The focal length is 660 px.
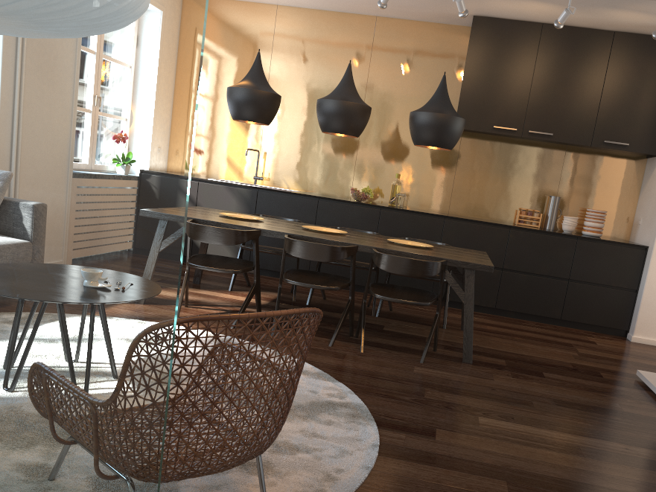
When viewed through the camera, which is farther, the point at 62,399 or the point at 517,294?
the point at 517,294

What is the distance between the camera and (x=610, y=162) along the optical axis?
673cm

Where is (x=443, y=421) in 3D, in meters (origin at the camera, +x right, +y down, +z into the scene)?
(0.57, 0.87, 3.18)

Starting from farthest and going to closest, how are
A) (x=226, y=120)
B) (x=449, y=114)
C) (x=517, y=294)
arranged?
(x=226, y=120) → (x=517, y=294) → (x=449, y=114)

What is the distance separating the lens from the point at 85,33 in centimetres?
94

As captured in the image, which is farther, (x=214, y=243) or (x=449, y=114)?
(x=449, y=114)

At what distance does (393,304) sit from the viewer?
6229mm

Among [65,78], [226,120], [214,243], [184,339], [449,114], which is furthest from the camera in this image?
[226,120]

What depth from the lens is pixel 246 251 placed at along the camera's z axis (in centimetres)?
679

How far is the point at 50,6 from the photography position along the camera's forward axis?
3.10 feet

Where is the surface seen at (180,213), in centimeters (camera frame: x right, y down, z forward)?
(-21, -5, 93)

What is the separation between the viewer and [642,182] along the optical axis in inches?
263

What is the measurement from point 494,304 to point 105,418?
226 inches

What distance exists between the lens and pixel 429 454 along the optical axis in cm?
275

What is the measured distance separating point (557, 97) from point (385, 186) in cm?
193

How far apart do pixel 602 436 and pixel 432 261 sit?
56.8 inches

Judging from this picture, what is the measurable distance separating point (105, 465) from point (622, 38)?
6.44 metres

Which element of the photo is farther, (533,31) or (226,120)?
(226,120)

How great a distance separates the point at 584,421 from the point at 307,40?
513 cm

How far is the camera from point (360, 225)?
6.55 meters

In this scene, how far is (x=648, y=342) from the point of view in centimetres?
597

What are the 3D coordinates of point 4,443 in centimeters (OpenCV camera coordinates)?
(-50, 31, 102)

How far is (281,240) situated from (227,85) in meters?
1.93
